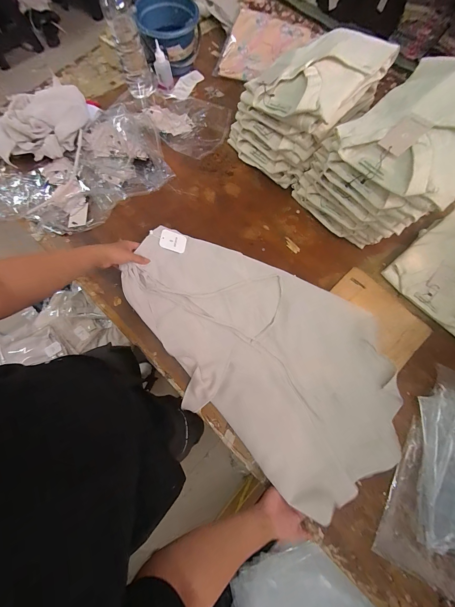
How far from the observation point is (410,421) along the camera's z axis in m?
0.582

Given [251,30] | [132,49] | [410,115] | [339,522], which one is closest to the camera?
[410,115]

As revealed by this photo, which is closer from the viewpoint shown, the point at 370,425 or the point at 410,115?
the point at 410,115

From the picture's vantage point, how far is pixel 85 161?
720 millimetres

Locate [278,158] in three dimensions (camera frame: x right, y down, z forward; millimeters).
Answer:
(138, -390, 673)

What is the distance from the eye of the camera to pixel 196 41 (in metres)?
0.844

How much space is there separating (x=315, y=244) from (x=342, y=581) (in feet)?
3.334

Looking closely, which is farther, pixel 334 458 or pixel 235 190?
pixel 235 190

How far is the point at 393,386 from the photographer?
1.918 ft

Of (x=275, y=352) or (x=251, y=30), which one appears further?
(x=251, y=30)

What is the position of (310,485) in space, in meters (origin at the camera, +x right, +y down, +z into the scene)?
(0.173, 0.376, 0.518)

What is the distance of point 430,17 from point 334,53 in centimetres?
152.0

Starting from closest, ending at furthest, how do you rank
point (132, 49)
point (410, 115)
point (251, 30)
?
point (410, 115)
point (132, 49)
point (251, 30)

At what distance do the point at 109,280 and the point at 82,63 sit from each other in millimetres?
794

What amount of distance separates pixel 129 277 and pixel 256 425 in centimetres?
46.4

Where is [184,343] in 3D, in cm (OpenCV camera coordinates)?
(-10.4, 9.8, 61.0)

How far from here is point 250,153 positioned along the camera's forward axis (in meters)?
0.731

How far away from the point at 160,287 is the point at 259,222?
333 mm

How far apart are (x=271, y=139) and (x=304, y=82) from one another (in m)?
0.133

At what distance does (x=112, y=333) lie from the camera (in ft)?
4.105

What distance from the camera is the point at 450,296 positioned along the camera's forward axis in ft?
2.042

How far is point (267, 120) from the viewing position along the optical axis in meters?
0.638

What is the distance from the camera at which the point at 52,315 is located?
120.1 centimetres
